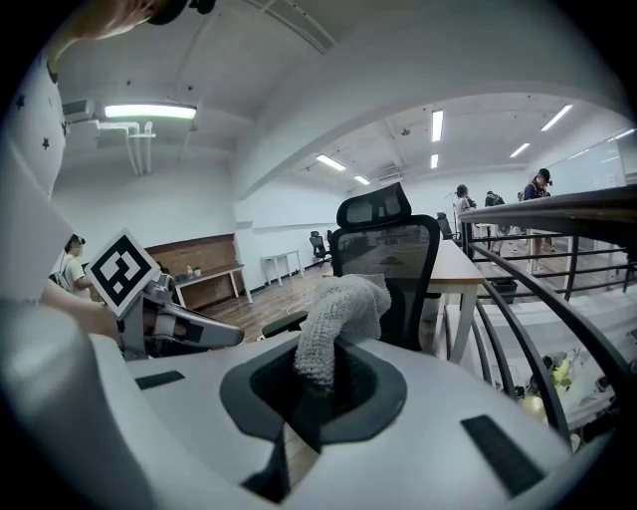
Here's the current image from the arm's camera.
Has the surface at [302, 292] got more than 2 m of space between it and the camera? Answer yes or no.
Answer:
yes
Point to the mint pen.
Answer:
I don't see the mint pen anywhere in the frame.
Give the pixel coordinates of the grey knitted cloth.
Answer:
[338, 308]
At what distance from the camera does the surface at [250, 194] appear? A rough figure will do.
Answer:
approx. 2.7 m
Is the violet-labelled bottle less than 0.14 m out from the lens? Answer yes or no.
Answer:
I can't tell, because I don't see any violet-labelled bottle.
